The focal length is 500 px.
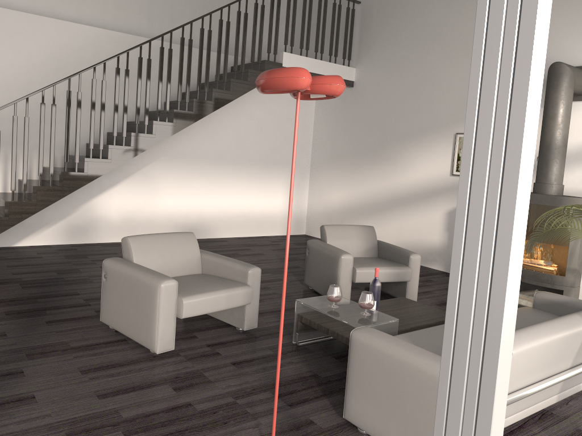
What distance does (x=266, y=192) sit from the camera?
8880 mm

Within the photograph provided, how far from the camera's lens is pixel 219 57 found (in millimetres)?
6959

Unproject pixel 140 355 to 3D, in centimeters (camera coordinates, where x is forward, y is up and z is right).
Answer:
(344, -108, -103)

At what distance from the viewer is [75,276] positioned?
17.6 ft

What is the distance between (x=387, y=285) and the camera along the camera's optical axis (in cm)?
550

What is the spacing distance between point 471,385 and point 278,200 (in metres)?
7.89

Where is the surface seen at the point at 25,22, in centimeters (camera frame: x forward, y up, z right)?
(638, 223, -337)

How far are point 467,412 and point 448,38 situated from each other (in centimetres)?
666

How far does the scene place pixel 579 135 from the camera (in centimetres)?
562

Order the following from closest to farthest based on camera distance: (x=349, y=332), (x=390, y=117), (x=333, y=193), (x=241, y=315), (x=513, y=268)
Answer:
1. (x=513, y=268)
2. (x=349, y=332)
3. (x=241, y=315)
4. (x=390, y=117)
5. (x=333, y=193)

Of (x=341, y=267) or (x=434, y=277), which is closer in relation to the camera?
(x=341, y=267)

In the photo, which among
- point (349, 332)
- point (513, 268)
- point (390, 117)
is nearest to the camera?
point (513, 268)

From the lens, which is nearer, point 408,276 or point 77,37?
point 408,276

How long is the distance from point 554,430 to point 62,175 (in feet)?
17.8

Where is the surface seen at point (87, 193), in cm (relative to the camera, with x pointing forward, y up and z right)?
(706, 7, -286)

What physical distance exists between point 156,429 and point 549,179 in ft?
14.9

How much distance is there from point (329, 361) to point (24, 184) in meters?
4.12

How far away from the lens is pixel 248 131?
8.53 m

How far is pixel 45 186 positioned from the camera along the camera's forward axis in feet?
19.1

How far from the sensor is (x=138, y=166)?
24.5ft

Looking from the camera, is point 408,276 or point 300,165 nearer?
point 408,276

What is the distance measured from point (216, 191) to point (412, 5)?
4.17 metres

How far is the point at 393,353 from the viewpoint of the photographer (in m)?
2.46
